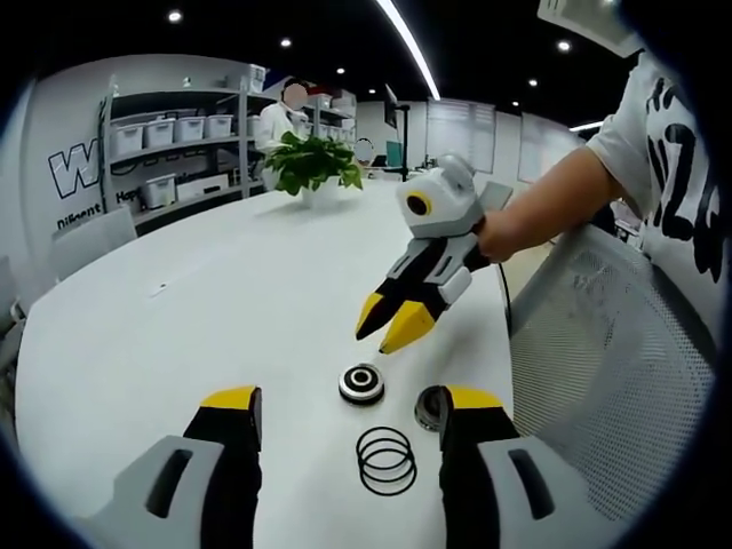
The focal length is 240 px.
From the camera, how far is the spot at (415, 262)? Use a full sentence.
Measured from the camera, the spot at (415, 262) is 24.3 centimeters away.
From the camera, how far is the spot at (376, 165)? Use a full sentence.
Measured from the camera, the spot at (376, 165) is 203.9 centimeters away.
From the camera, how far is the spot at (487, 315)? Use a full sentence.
Measured from the camera, the spot at (487, 315) is 32.7 centimeters away.
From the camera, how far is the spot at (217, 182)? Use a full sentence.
Measured from the camera, the spot at (217, 182) is 210.3 centimeters away.
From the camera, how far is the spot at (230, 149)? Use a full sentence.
Measured from the camera, the spot at (230, 149) is 229.7 centimeters away.
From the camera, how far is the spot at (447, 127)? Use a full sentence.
Measured from the camera, the spot at (447, 127) is 449.8 centimeters away.
